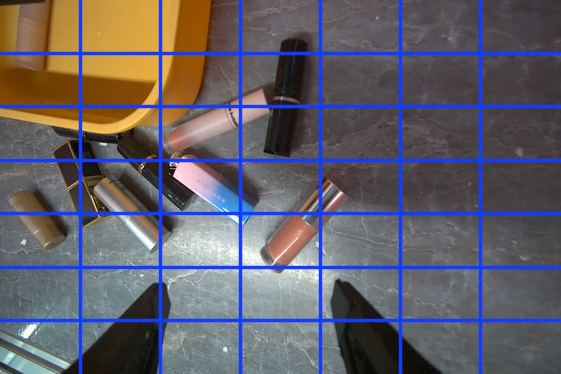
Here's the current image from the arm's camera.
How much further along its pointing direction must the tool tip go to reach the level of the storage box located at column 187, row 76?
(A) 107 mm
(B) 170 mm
(A)
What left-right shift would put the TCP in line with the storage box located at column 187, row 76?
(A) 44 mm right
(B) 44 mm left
(B)
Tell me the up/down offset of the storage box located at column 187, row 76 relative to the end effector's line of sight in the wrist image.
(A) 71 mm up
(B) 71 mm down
(A)
